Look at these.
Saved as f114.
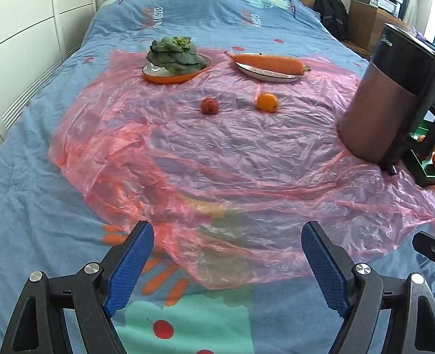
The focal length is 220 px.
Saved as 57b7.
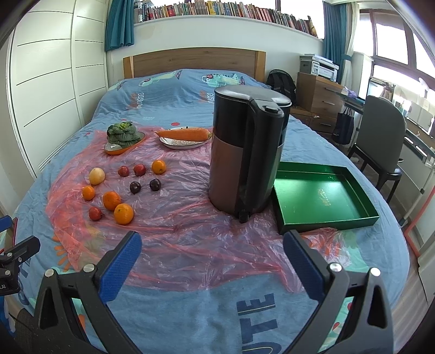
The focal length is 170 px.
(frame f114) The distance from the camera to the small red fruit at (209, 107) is 0.368 meters.
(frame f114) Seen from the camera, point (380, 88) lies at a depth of 0.244 meters.
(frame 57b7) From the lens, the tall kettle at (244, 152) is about 0.248 meters away.
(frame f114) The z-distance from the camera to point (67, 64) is 0.598 meters.
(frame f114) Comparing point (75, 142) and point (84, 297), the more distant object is point (75, 142).
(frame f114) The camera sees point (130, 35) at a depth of 0.780 meters.
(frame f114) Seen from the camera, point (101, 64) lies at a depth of 0.549 meters.
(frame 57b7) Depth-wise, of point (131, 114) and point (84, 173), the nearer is point (84, 173).
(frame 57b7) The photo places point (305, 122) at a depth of 1.533 meters.
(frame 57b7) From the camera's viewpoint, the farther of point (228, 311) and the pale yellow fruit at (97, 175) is the pale yellow fruit at (97, 175).
